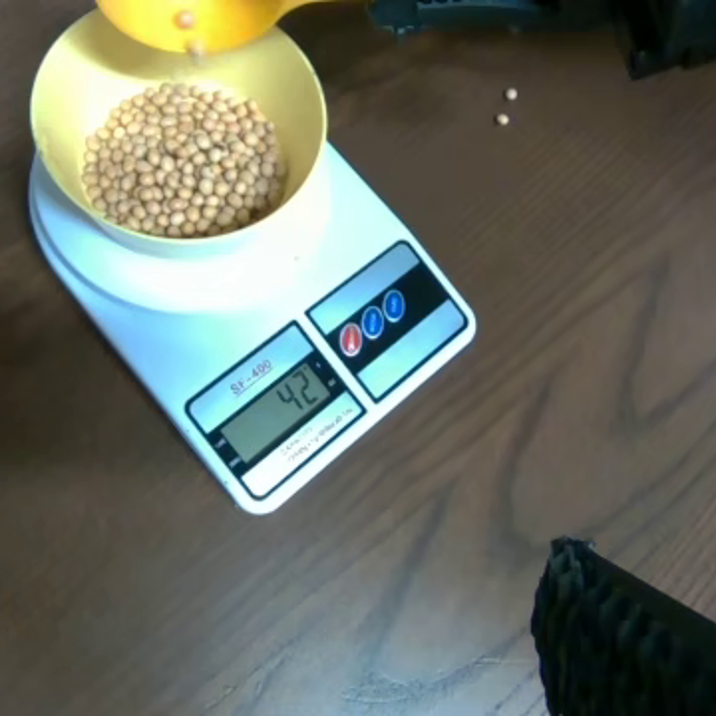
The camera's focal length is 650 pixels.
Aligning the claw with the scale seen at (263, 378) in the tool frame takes 0.002 meters left and 0.066 meters down.
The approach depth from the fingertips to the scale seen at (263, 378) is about 0.191 meters.
